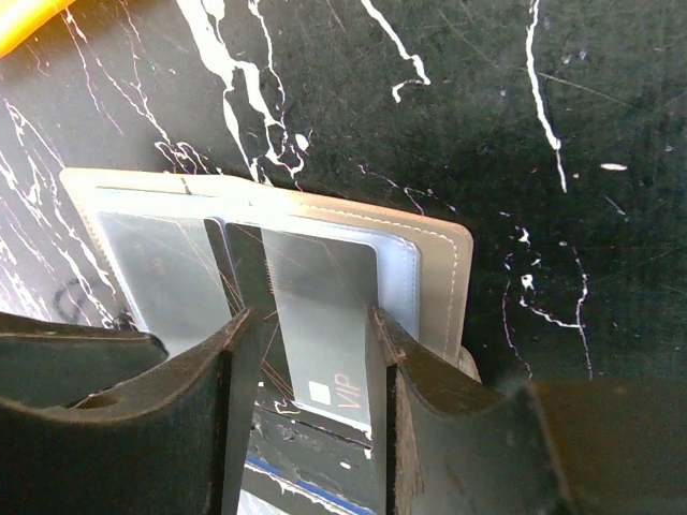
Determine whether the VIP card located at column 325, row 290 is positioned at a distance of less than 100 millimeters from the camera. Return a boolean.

False

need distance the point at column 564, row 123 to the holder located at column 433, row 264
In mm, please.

50

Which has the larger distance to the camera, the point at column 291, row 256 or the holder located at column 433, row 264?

point at column 291, row 256

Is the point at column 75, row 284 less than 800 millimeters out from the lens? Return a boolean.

True

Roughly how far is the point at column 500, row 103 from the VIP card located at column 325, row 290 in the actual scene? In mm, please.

83

